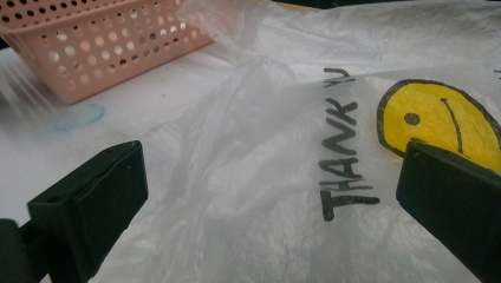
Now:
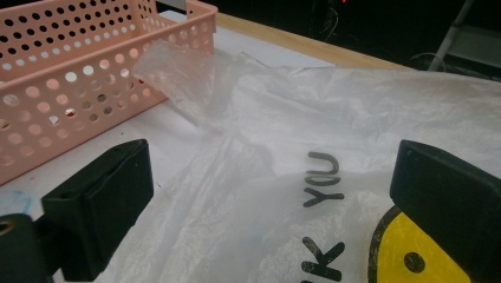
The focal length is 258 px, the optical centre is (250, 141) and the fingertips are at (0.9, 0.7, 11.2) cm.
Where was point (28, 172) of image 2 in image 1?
[97, 94]
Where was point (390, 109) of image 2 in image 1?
[390, 35]
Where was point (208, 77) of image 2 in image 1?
[239, 15]
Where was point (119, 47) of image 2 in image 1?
out of view
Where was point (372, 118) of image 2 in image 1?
[376, 44]
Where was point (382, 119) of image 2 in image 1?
[384, 44]
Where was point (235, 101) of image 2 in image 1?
[261, 36]
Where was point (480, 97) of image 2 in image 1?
[464, 14]
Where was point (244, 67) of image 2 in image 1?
[267, 10]
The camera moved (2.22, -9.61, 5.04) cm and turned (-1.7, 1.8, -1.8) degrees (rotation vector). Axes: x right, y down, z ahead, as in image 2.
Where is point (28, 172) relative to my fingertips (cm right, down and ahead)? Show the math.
In image 1: (97, 94)
Lens distortion: small
With the camera's turn undone = (97, 94) rotated by (1.7, -1.8, 1.8) degrees = (87, 80)
Disparity in y = 80 − 172 = -92 px
Pixels from centre = 80 − 141 = -61 px
Depth = (focal length × move down − pixels from centre × move ahead) ÷ disparity = (258 × (-9.61) − (-61) × 5.04) ÷ (-92) = (-2479.38 − (-307.44)) ÷ (-92) = -2171.94 ÷ (-92) = 23.6 cm
Right of the camera ≈ -20.5 cm
Down from the camera ≈ 2.9 cm
Offset = (right, down, depth) − fingertips = (-20.5, 2.9, 23.6) − (0.9, 0.7, 11.2) = (-21.4, 2.2, 12.4) cm
Between the fingers? no
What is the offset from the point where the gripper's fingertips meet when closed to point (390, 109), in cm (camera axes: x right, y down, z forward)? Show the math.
In image 1: (390, 35)
Lens distortion: small
With the camera's turn undone = (390, 35) rotated by (1.7, -1.8, 1.8) degrees = (385, 32)
Disparity in y = 32 − 109 = -77 px
Pixels from centre = 32 − 141 = -109 px
Depth = (focal length × move down − pixels from centre × move ahead) ÷ disparity = (258 × (-9.61) − (-109) × 5.04) ÷ (-77) = (-2479.38 − (-549.36)) ÷ (-77) = -1930.02 ÷ (-77) = 25.1 cm
Right of the camera ≈ 13.8 cm
Down from the camera ≈ -3.2 cm
Offset = (right, down, depth) − fingertips = (13.8, -3.2, 25.1) − (0.9, 0.7, 11.2) = (12.9, -3.9, 13.9) cm
Between the fingers? no
